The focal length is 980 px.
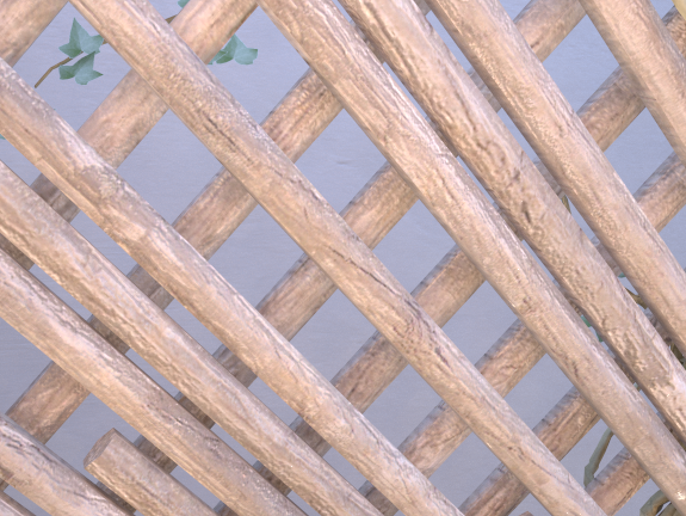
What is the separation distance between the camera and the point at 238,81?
2091 mm

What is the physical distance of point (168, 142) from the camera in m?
2.08

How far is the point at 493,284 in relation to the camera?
709mm

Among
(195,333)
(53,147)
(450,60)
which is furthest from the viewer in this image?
(195,333)

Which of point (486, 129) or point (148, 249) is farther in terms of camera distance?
point (486, 129)

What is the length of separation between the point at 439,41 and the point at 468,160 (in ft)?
0.24

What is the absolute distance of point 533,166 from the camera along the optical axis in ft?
2.28

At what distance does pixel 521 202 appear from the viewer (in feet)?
2.27

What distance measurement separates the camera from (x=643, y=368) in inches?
29.0

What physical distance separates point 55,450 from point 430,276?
155cm

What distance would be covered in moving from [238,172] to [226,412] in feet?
0.48

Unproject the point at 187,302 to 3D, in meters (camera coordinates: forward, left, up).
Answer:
(0.64, 0.10, -0.03)

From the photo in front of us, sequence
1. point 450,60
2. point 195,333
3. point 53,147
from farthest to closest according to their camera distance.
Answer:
1. point 195,333
2. point 450,60
3. point 53,147

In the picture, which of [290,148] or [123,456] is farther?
[290,148]

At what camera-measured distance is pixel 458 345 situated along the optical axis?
222cm

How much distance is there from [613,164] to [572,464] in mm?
662

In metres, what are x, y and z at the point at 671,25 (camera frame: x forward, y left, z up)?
(0.78, -0.23, 0.16)

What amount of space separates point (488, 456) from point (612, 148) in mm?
703

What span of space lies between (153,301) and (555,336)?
0.28 meters

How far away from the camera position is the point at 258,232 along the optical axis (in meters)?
2.12

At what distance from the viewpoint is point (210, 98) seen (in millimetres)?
628

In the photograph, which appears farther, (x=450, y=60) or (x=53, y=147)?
(x=450, y=60)

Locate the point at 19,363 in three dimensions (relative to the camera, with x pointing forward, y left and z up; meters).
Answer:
(2.07, 0.66, -0.21)
